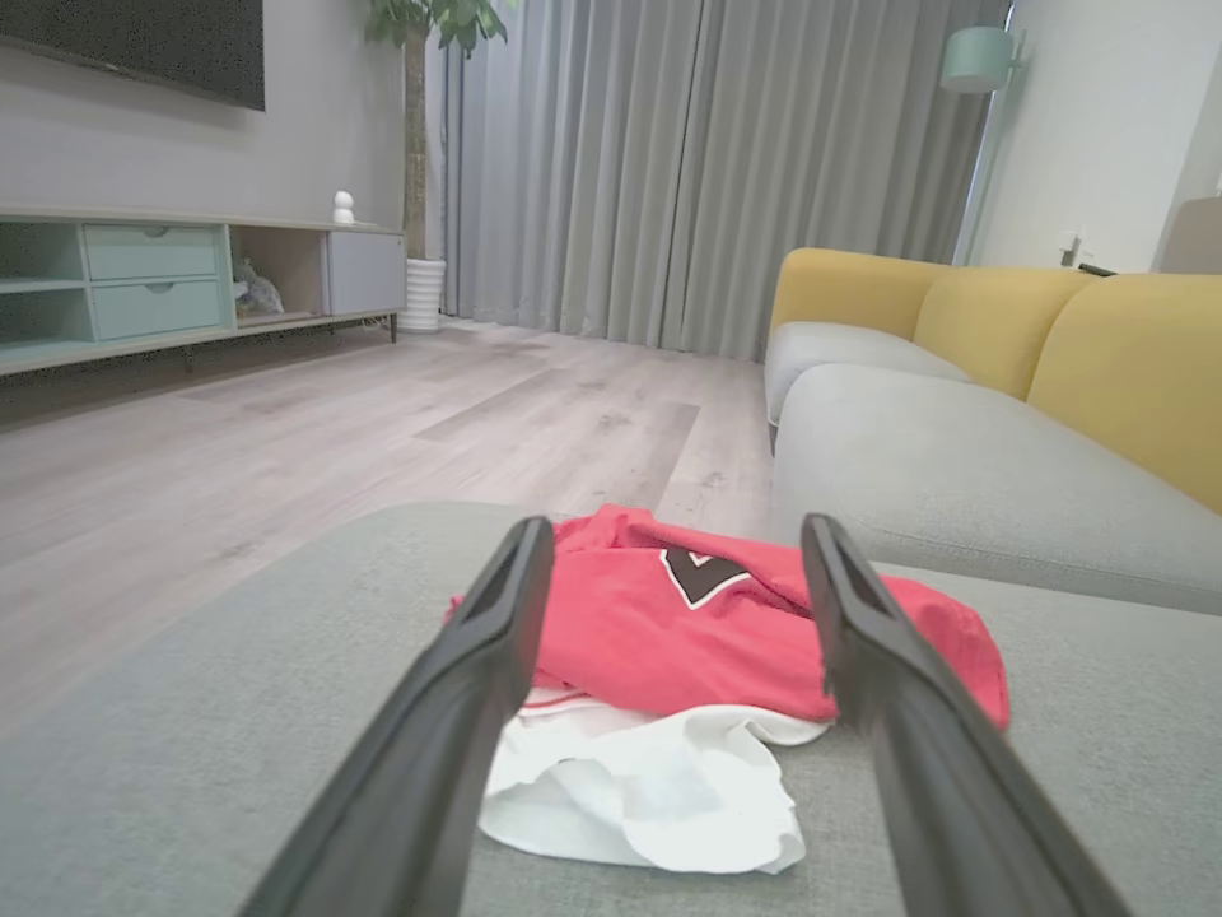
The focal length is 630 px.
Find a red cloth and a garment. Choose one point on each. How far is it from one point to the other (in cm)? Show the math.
Red cloth: at (668, 641), depth ≈ 28.5 cm
Garment: at (624, 787), depth ≈ 22.5 cm
Offset in the image plane ≈ 4.1 cm
Depth offset = 28.5 − 22.5 = 6.0 cm
Total distance = √(offset in the image plane² + depth offset²) = √(4.1² + 6.0²) = 7.3 cm
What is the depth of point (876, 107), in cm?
324.3
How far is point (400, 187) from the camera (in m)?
3.194
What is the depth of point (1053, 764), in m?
0.271
